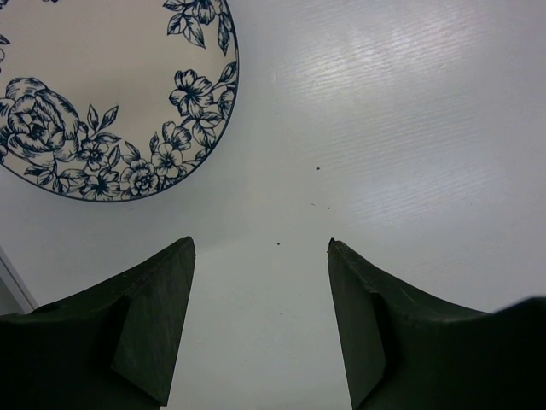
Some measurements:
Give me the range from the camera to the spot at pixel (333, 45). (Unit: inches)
10.7 in
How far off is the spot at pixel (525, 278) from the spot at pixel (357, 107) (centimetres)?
27.6 cm
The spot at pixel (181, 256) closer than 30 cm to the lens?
yes
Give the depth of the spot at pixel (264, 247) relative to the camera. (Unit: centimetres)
32.6 cm
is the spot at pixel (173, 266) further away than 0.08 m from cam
yes
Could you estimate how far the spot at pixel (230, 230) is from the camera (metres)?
0.318 m
